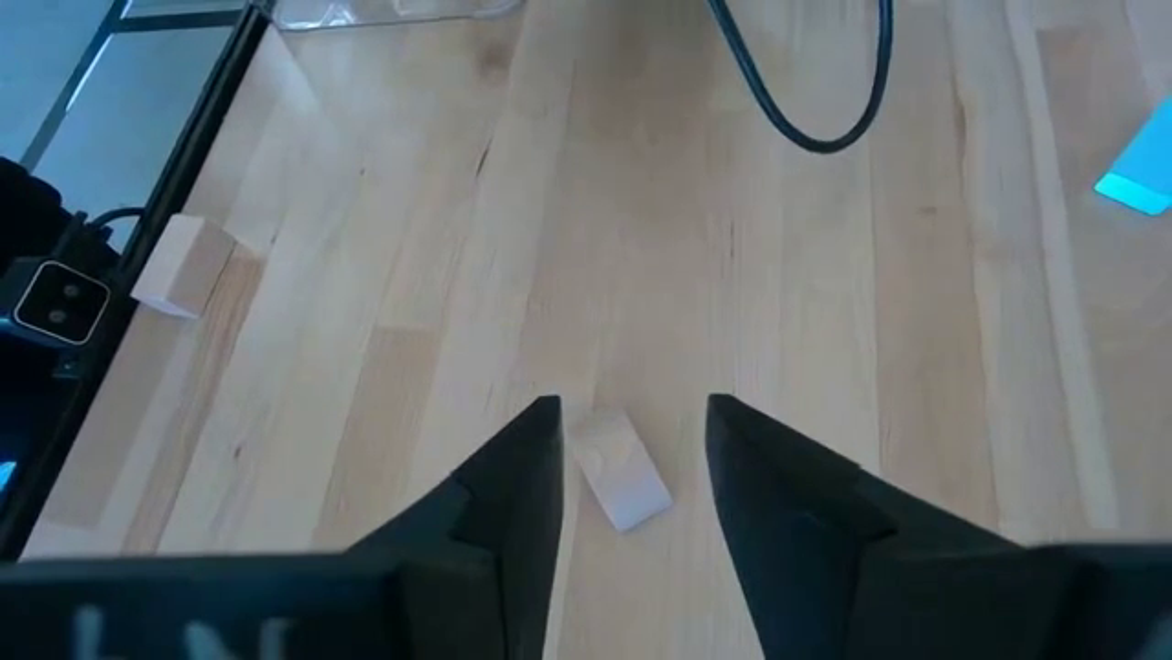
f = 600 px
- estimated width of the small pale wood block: 3 cm.
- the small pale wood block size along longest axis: 6 cm.
